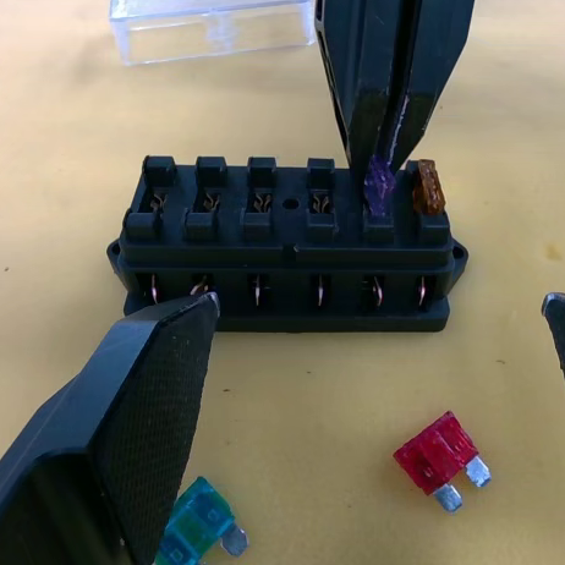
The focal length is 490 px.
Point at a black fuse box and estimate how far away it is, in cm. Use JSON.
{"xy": [284, 241], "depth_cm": 13.5}
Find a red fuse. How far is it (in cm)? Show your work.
Pixel: (442, 449)
Opposite edges: (418, 486), (473, 444)
Apparent span = √((473 − 418)² + (486 − 444)²) = 69 px
Physical span ≈ 1.8 cm
Distance = focal length × physical span / apparent span = 490 × 1.8 / 69 = 12.8 cm
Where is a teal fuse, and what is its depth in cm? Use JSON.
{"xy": [203, 519], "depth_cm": 11.2}
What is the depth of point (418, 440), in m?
0.124
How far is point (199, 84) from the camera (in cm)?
22.6
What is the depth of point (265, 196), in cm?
14.6
